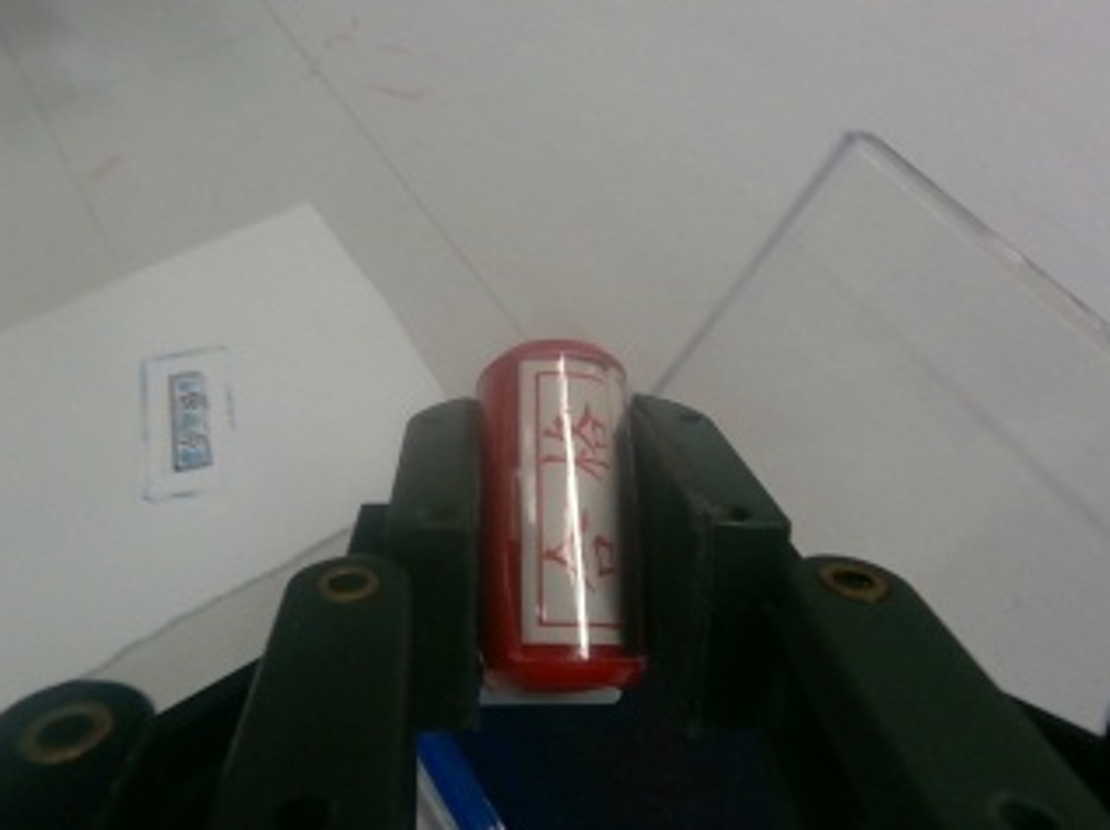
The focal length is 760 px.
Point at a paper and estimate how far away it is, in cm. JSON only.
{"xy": [47, 537], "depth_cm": 18.7}
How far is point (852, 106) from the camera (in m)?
0.27
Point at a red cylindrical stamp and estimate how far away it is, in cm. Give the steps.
Position in the image: (551, 390)
Opposite edges: (543, 341), (564, 687)
Apparent size = √((564 - 543)² + (687 - 341)²) = 347 px
Actual size ≈ 4.5 cm
Depth = focal length × actual size / apparent size = 760 × 4.5 / 347 = 9.9 cm
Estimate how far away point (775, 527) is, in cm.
7.4
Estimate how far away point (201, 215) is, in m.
0.24
